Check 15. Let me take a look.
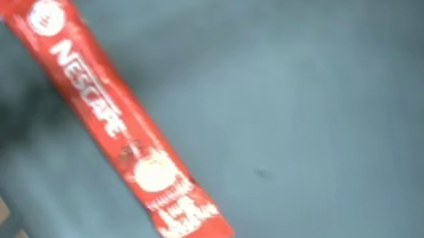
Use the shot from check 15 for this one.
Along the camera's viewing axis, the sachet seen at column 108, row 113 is 23.8 cm out.
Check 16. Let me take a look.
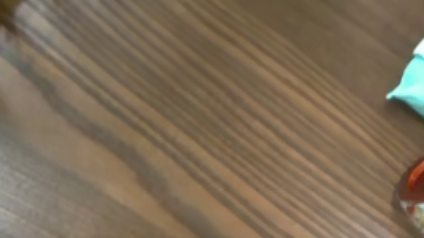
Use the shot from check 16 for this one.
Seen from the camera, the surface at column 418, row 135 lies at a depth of 37.0 cm.
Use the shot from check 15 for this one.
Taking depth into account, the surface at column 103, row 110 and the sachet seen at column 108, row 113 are 0.3 cm apart.
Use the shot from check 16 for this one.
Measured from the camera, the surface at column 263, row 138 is 35.3 cm away.
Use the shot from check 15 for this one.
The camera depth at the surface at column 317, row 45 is 24.1 cm.
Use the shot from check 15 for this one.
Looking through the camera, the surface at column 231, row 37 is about 23.8 cm away.
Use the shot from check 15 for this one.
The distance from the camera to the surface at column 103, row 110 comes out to 23.7 cm.
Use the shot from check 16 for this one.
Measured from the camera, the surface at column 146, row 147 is 34.2 cm away.
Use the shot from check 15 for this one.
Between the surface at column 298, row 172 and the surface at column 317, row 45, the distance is 6.2 cm.
